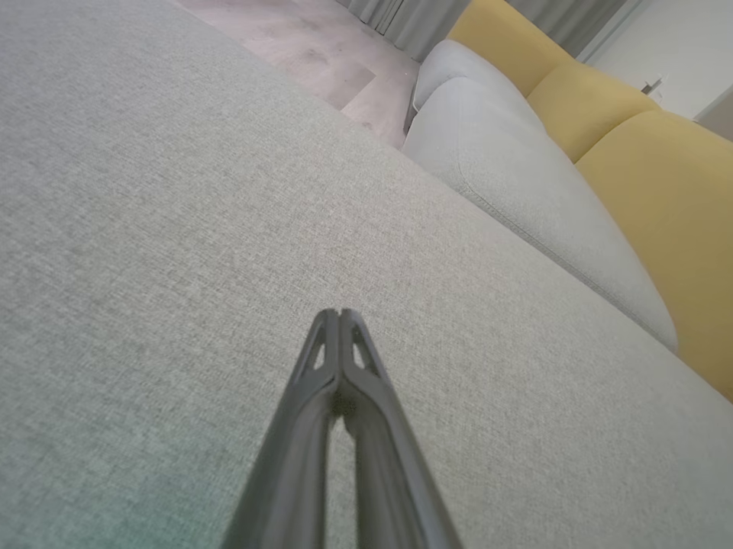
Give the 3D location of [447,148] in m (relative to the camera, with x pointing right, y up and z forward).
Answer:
(0.152, 0.238, 0.730)

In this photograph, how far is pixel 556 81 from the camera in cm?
220.3

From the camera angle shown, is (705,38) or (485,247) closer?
(485,247)

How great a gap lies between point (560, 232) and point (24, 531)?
694 mm

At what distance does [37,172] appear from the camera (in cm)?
13.4

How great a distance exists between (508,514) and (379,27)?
145.15 inches

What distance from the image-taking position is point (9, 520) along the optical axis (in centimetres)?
7.7

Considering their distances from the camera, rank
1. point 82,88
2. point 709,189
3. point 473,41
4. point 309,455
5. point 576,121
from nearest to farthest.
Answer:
1. point 309,455
2. point 82,88
3. point 709,189
4. point 576,121
5. point 473,41

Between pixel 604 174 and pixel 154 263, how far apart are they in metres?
1.525

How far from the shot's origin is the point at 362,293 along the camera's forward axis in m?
0.189

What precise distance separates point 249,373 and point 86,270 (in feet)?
0.220

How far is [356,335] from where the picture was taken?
0.095 meters

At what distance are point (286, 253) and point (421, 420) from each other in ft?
0.317

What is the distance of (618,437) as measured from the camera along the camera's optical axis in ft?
0.760

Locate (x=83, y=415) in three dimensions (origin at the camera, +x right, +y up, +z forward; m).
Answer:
(-0.081, -0.040, 0.097)

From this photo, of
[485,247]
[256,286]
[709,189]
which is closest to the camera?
[256,286]

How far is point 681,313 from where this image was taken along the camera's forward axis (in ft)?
2.614

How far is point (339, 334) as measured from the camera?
0.091m

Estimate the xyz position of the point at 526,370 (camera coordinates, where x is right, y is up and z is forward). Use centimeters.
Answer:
(9.2, -5.6, 22.2)

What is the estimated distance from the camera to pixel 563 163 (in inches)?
41.26

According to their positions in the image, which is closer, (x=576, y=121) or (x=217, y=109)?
(x=217, y=109)

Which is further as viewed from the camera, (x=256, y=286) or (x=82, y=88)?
(x=82, y=88)

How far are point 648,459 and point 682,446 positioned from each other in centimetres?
6.5
